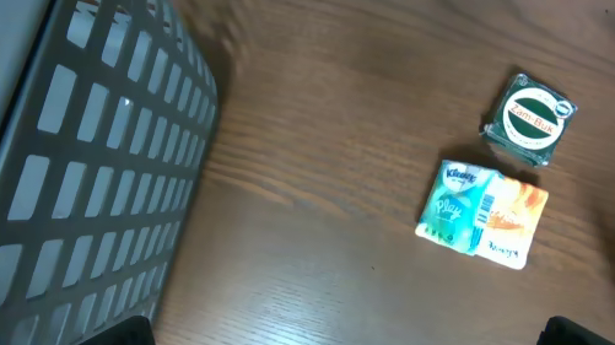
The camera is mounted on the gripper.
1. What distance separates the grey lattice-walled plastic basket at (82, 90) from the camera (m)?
Close to 0.169 m.
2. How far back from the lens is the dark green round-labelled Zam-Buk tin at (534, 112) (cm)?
It's roughly 35.9 cm from the lens.
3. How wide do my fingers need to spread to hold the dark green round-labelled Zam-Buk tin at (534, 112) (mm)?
Maybe 62 mm.
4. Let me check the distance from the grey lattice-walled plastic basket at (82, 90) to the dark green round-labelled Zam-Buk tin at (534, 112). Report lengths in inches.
Roughly 13.5 in.
